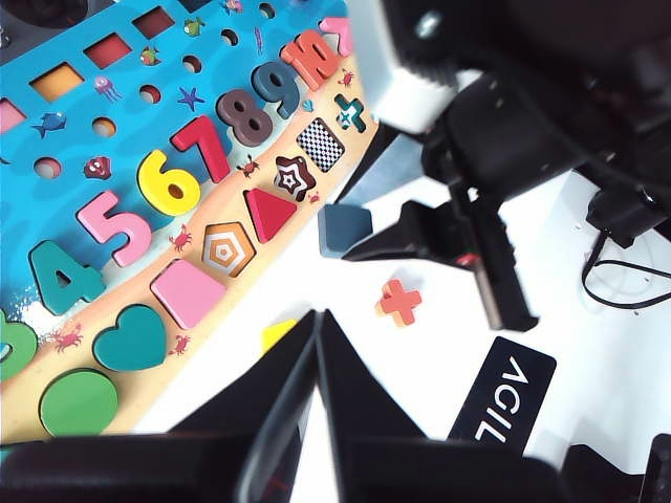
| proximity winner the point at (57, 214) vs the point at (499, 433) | point at (57, 214) |
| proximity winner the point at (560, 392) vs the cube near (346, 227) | cube near (346, 227) |
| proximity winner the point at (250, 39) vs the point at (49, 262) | point at (49, 262) |
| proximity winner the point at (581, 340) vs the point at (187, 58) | point at (187, 58) |
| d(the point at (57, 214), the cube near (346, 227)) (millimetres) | 156 |
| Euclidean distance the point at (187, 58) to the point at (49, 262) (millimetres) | 162 |
